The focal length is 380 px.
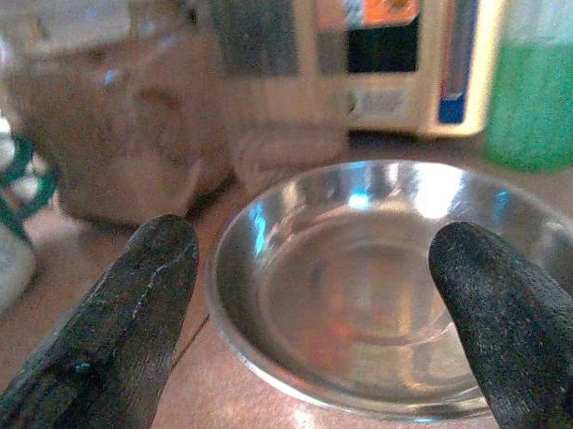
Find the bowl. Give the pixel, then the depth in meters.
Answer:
(384, 282), 0.191 meters

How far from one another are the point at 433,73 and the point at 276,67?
104 mm

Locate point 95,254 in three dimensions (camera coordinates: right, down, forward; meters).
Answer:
(-0.126, 0.027, 0.249)

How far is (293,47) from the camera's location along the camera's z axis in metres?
0.23

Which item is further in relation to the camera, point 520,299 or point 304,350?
point 304,350

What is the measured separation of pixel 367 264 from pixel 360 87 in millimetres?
136

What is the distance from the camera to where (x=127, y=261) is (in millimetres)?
76

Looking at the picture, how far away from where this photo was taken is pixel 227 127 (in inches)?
9.73

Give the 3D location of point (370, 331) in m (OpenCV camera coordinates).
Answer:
(0.038, 0.053, 0.169)

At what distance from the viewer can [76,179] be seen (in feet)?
0.76

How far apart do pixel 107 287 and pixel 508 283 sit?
75mm

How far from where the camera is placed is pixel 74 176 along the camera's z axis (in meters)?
0.23

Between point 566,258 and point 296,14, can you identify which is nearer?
point 566,258

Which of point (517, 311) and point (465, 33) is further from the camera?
point (465, 33)

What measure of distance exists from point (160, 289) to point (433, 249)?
69 mm

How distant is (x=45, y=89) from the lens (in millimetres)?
200

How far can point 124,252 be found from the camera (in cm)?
8.1

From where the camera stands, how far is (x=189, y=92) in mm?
221
